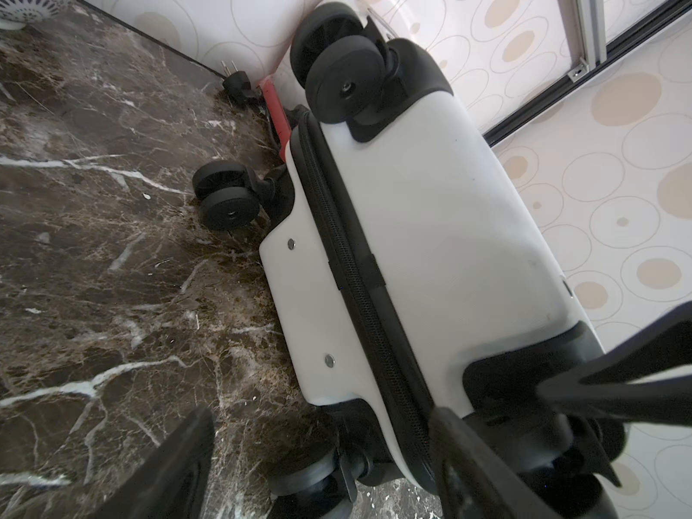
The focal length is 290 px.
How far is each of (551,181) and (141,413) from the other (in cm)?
90.8

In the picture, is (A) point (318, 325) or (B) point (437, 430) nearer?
(B) point (437, 430)

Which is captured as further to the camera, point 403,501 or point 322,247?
point 403,501

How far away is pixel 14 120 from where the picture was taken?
7.83 inches

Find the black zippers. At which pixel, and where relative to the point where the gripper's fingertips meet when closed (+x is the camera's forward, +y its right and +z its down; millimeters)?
(357, 278), offset (125, 16, -37)

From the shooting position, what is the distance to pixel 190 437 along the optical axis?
7.5 cm

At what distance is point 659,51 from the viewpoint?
66.5 cm

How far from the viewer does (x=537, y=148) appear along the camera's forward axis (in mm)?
787

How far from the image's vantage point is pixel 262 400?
0.255 metres

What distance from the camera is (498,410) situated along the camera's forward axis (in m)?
0.171

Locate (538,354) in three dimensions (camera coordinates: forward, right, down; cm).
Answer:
(16.4, 10.1, 4.7)

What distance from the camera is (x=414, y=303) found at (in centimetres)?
20.0

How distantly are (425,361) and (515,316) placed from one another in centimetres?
5.9

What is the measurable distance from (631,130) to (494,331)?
78.9 centimetres

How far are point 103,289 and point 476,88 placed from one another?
0.773 meters

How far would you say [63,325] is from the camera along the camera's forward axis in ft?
0.573

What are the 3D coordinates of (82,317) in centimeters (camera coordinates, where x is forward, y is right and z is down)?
(18.4, -18.1, 3.7)

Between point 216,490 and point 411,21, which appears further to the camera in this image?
point 411,21
